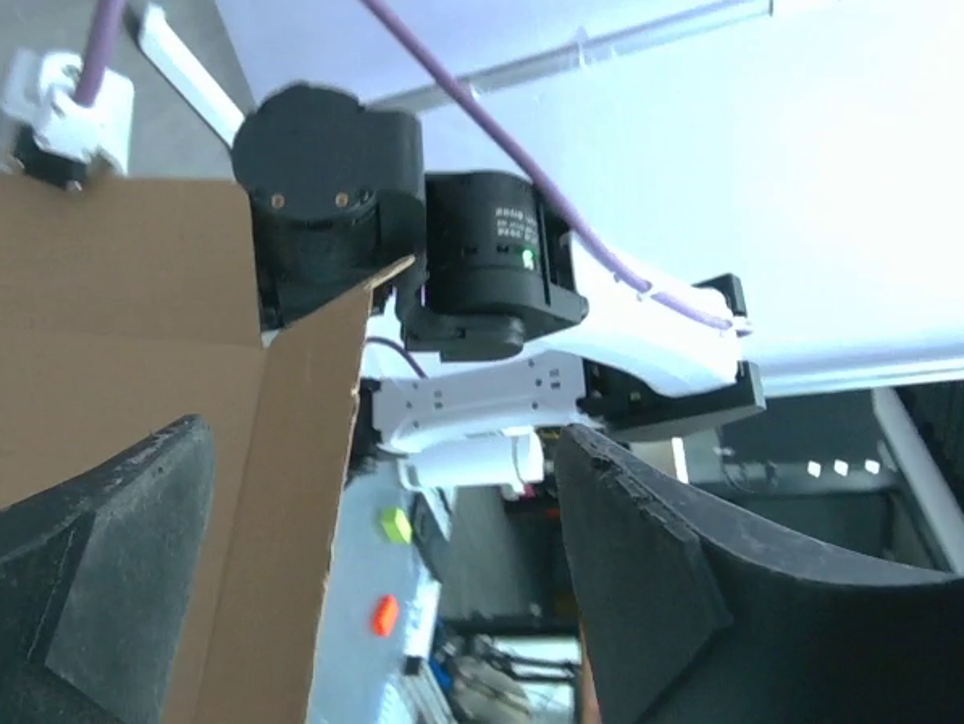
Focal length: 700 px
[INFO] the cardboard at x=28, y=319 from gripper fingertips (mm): 169
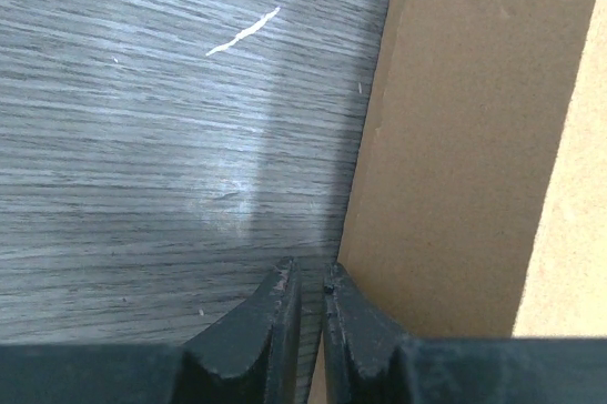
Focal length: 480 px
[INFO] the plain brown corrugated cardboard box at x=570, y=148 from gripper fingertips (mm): 80
